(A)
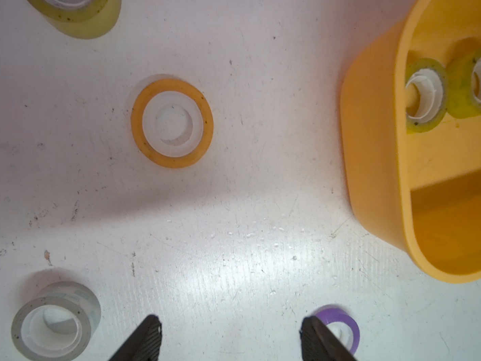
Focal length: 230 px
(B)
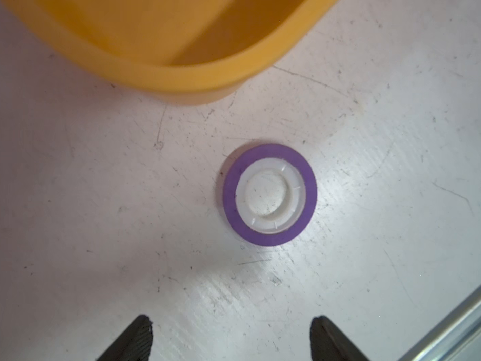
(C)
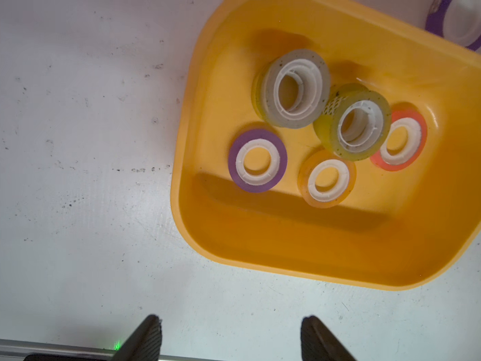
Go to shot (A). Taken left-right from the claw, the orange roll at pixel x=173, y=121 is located 0.038 m to the left.
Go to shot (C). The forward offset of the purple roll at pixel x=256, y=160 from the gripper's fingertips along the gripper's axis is 0.139 m.
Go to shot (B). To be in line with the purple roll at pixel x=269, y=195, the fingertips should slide 0.023 m to the right.
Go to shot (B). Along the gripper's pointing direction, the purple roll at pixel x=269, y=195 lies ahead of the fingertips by 0.057 m.
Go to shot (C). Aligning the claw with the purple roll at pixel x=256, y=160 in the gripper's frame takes 0.026 m to the right and 0.025 m up.
